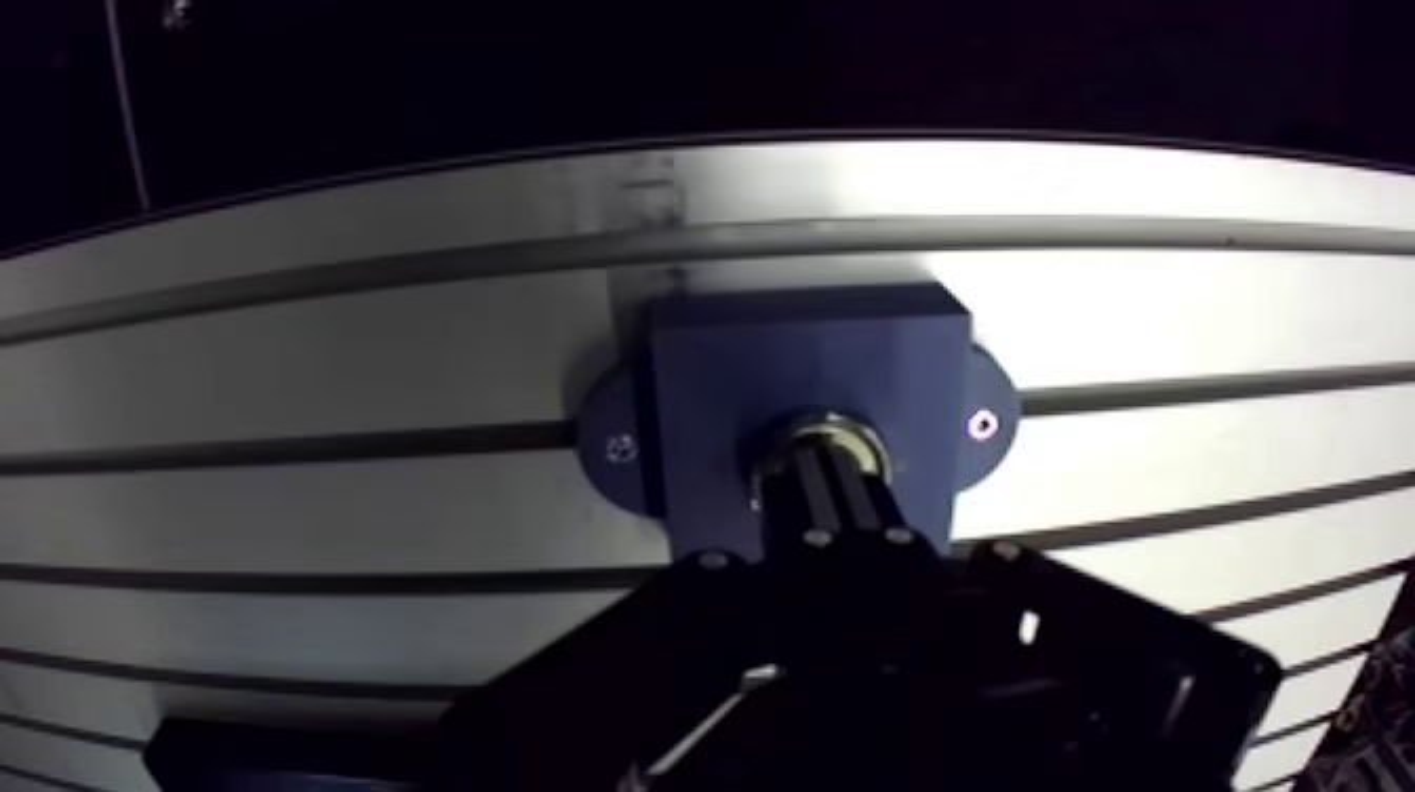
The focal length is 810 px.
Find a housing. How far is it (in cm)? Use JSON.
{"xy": [801, 354], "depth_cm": 18.3}
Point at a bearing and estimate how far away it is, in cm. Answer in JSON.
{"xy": [836, 428], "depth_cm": 18.2}
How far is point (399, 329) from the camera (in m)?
0.204
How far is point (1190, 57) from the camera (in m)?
0.172
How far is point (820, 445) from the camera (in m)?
0.175
